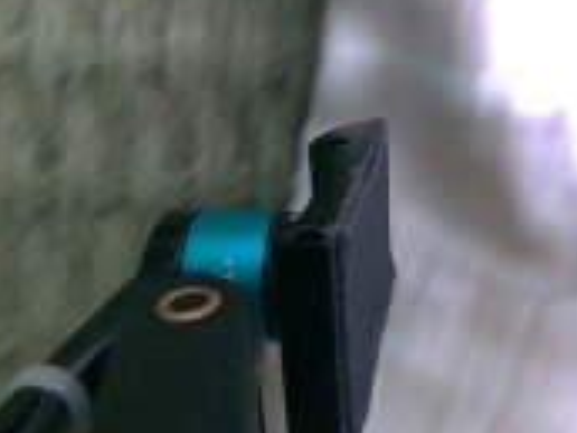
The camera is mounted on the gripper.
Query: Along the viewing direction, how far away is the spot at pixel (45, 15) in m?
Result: approx. 0.129 meters
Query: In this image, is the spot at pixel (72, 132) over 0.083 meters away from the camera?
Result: yep
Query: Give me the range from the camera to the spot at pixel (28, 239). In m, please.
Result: approx. 0.132 meters
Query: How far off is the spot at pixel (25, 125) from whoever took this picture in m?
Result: approx. 0.130 meters
